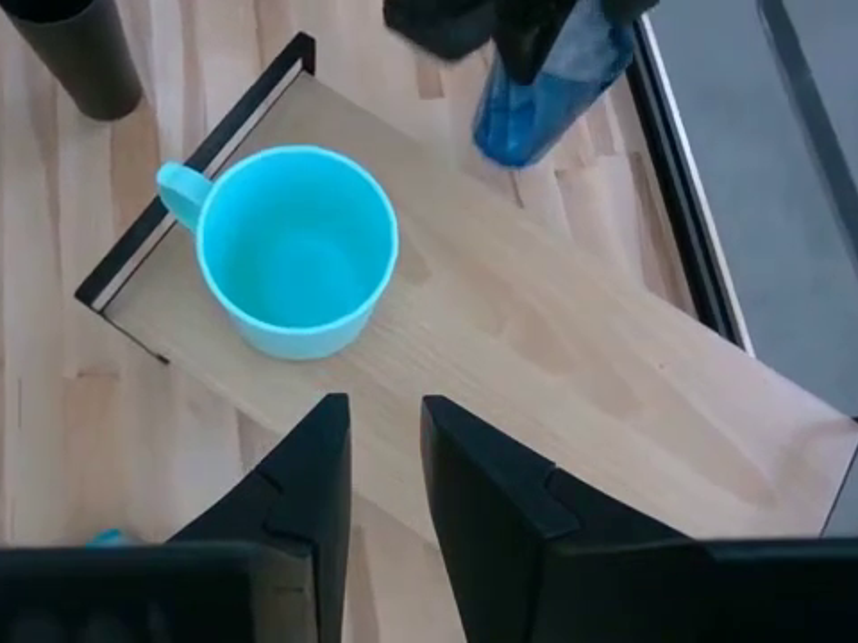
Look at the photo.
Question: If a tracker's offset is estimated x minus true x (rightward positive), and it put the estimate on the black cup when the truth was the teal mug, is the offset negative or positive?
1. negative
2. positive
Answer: 1

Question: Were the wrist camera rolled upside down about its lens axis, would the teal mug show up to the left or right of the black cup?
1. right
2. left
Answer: 2

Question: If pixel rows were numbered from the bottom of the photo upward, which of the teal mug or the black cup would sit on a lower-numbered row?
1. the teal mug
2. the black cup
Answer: 1

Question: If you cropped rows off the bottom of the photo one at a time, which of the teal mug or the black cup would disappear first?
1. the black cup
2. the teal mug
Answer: 2

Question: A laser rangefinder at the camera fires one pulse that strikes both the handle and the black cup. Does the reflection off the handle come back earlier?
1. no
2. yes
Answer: 2

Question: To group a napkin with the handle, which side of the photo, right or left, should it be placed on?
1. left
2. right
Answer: 1

